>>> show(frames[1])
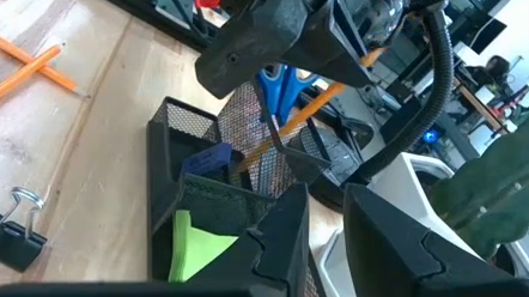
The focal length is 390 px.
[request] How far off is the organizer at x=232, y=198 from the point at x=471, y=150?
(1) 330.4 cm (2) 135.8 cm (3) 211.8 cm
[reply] 1
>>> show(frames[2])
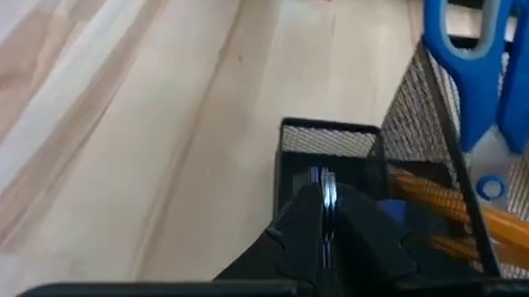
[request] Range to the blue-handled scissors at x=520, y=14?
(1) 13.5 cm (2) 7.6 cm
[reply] 1
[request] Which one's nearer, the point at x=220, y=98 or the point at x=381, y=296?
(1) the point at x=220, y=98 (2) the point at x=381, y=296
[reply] 2
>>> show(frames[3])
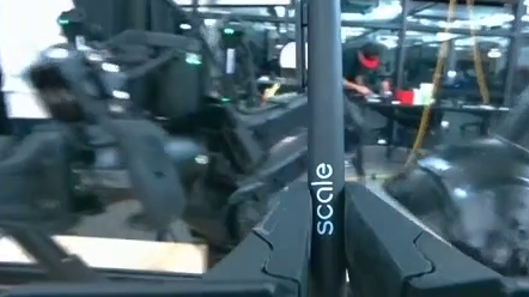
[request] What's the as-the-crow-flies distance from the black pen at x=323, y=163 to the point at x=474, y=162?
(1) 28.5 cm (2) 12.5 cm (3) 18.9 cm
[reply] 3
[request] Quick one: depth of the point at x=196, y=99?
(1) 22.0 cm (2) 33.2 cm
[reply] 2
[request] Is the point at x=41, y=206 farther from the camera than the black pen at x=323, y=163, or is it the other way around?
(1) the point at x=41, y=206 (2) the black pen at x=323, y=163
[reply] 1
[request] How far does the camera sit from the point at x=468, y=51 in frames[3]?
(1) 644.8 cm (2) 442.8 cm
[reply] 2
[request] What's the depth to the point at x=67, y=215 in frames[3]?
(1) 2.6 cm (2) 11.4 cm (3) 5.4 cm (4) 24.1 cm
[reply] 4
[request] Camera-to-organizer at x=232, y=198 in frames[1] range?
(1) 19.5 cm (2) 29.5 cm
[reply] 2
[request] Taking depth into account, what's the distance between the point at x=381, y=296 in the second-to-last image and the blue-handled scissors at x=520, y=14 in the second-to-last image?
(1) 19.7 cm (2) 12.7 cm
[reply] 2
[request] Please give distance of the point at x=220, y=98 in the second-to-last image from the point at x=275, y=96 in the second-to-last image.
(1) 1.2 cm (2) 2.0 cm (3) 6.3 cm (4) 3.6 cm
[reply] 4
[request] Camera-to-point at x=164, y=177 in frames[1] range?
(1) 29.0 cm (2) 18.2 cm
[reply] 1
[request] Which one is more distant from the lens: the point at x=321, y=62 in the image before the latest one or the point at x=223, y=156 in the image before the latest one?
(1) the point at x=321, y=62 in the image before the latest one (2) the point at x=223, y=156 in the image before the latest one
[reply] 1
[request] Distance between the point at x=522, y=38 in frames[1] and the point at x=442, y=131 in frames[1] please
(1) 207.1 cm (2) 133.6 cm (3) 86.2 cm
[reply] 1
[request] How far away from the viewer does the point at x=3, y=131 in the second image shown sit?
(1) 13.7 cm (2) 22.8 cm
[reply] 2
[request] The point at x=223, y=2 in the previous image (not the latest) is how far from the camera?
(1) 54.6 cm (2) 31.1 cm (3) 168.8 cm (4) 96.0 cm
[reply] 2
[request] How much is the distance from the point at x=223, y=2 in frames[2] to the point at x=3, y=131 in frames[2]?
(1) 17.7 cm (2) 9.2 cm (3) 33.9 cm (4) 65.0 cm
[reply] 1
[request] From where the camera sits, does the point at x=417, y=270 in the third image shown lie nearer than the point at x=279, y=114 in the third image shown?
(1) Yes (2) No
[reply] 1
